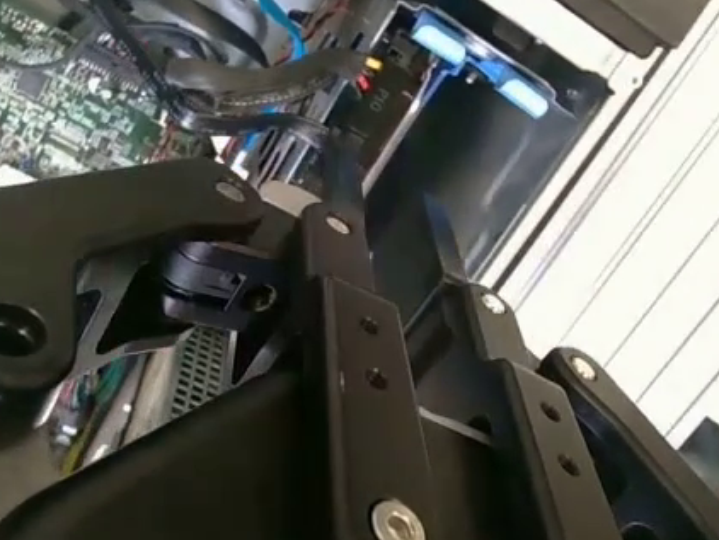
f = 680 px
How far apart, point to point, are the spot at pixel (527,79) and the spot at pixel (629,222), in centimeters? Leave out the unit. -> 23.1
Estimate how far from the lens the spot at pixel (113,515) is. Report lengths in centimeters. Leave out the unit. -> 6.2
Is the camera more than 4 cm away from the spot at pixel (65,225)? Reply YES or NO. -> YES.
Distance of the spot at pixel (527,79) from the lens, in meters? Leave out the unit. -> 0.204
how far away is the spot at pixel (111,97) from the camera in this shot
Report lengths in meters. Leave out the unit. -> 0.317
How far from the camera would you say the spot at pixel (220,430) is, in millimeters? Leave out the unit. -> 77
